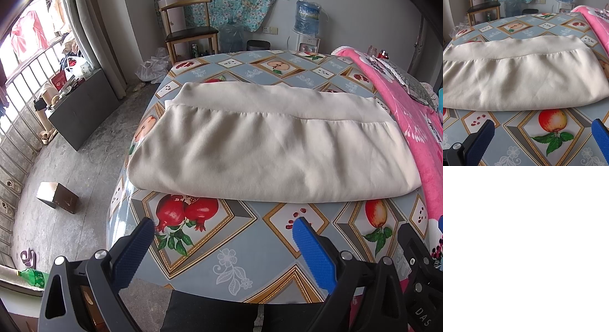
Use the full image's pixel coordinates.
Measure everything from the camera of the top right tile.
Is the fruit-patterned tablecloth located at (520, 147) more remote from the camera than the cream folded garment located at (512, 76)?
no
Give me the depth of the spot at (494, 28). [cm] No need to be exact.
about 53 cm
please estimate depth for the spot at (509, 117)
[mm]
about 236 mm
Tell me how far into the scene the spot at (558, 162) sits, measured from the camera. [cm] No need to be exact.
about 17 cm
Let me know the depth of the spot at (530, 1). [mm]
about 1647 mm
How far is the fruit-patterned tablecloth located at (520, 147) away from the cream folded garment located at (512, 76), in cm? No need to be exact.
about 15 cm
